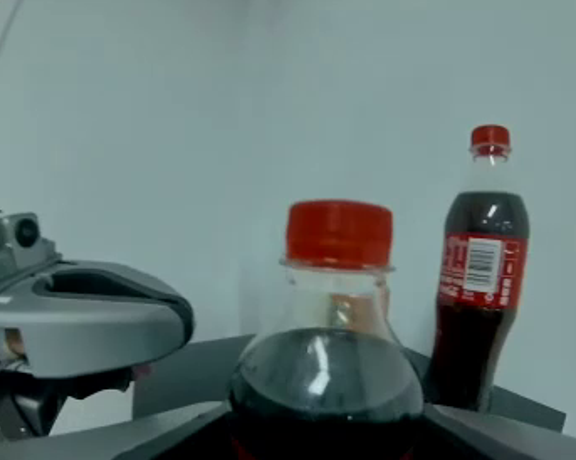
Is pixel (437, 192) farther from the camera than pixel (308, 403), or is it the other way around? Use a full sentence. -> As for pixel (437, 192) and pixel (308, 403), the farther away is pixel (437, 192).
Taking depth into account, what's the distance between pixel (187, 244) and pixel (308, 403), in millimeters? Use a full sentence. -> Between pixel (187, 244) and pixel (308, 403), the distance is 863 millimetres.
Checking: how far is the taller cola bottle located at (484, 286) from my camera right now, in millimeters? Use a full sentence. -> In camera coordinates, the taller cola bottle located at (484, 286) has a depth of 130 millimetres.
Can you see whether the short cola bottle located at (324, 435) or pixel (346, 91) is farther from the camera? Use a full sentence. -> Between the short cola bottle located at (324, 435) and pixel (346, 91), the greater distance from the camera belongs to pixel (346, 91).
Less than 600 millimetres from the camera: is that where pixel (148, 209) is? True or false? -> false
